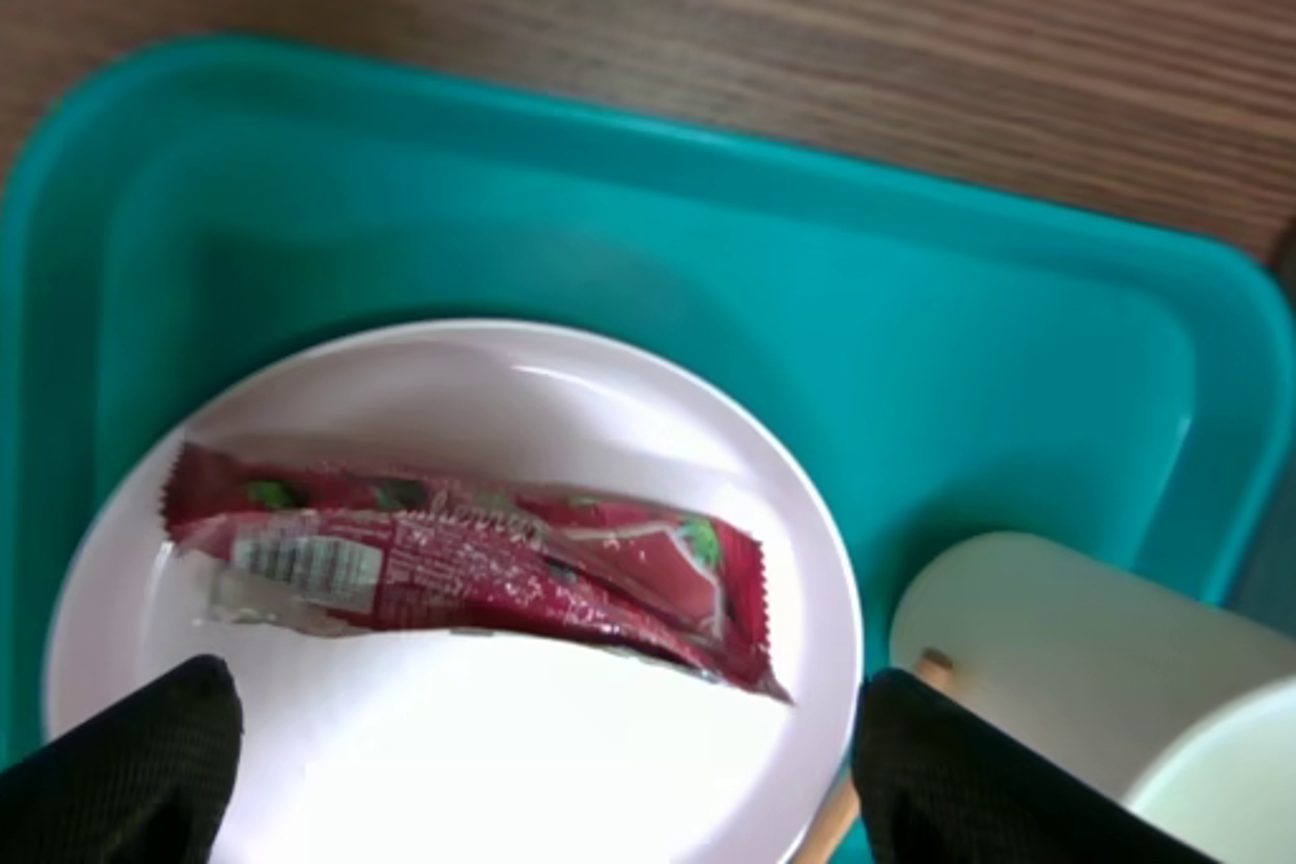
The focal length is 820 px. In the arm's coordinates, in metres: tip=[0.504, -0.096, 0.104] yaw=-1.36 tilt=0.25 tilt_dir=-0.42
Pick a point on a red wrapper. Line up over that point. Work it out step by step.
Red wrapper: at (400, 549)
Where the gripper would land: (481, 450)
Offset right in the picture ~ -0.017 m
Offset up in the picture ~ -0.010 m
Picture right, in the arm's axes = (cos(yaw), sin(yaw)) = (cos(-1.36), sin(-1.36)) = (0.209, -0.978)
Picture up, in the arm's axes = (-sin(yaw), cos(yaw)) = (0.978, 0.209)
Move = offset right * picture right + offset up * picture up = -0.017 * (0.209, -0.978) + (-0.010) * (0.978, 0.209) = (-0.013, 0.015) m
Goal = tip + move = (0.504, -0.096) + (-0.013, 0.015) = (0.491, -0.081) m
Distance to move = sqrt((-0.013)**2 + 0.015**2) = 0.01985 m
Lined up before the move (within 0.02 m)? 0.01985 < 0.02, so yes
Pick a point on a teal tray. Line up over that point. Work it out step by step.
Teal tray: at (1011, 360)
Where the gripper would land: (481, 450)
Offset right in the picture ~ 0.135 m
Offset up in the picture ~ 0.019 m
Picture right, in the arm's axes = (cos(yaw), sin(yaw)) = (cos(-1.36), sin(-1.36)) = (0.209, -0.978)
Picture up, in the arm's axes = (-sin(yaw), cos(yaw)) = (0.978, 0.209)
Move = offset right * picture right + offset up * picture up = 0.135 * (0.209, -0.978) + 0.019 * (0.978, 0.209) = (0.047, -0.128) m
Goal = tip + move = (0.504, -0.096) + (0.047, -0.128) = (0.551, -0.224) m
Distance to move = sqrt(0.047**2 + (-0.128)**2) = 0.136 m
Lined up before the move (within 0.02 m)? 0.136 >= 0.02, so no
